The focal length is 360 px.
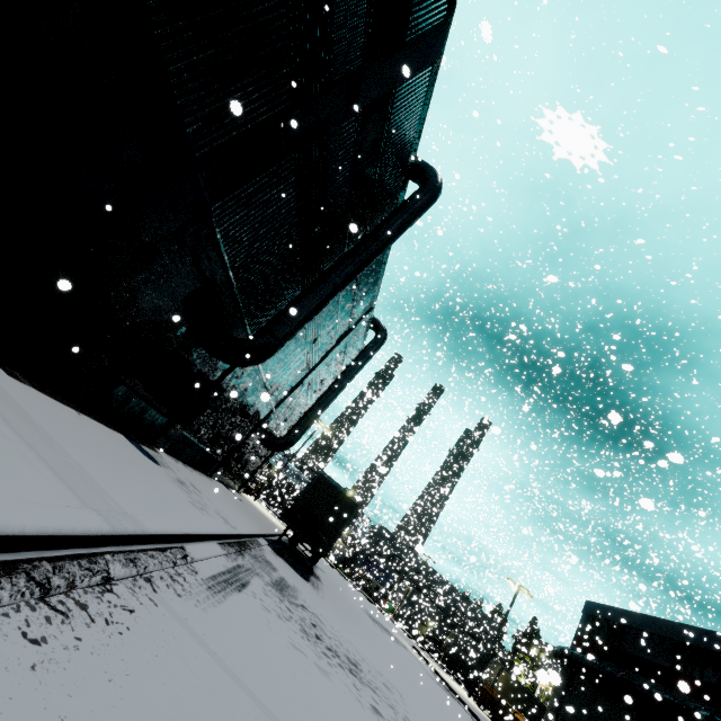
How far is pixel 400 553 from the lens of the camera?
6334 centimetres

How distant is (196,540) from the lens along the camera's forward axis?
7.11m

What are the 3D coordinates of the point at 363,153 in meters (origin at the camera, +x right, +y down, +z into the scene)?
(0.10, -7.24, 12.62)

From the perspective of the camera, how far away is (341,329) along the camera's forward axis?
23.7m

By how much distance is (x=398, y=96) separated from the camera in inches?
470

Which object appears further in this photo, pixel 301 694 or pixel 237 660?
pixel 301 694

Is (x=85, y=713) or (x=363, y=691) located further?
(x=363, y=691)

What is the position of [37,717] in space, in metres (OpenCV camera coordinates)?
(-1.76, 1.95, 1.97)

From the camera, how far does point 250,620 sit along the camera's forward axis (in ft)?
19.6

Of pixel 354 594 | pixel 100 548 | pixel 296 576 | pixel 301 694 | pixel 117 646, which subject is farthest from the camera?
pixel 354 594

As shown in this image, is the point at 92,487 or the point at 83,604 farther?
the point at 92,487

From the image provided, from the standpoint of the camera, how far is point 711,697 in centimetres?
1767

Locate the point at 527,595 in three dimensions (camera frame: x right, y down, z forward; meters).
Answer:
(15.58, 21.87, 33.56)

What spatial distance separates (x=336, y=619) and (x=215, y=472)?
10.2 metres

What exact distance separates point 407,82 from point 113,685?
15127 mm

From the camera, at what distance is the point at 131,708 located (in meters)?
2.52

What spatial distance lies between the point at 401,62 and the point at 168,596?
13.6m

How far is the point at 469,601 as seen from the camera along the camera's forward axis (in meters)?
61.5

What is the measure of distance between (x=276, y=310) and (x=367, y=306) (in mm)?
11493

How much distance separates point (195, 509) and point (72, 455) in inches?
167

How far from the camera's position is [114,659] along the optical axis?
2775 mm

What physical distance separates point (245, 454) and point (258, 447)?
1.65 m

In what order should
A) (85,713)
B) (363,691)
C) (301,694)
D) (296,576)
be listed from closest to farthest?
(85,713) → (301,694) → (363,691) → (296,576)
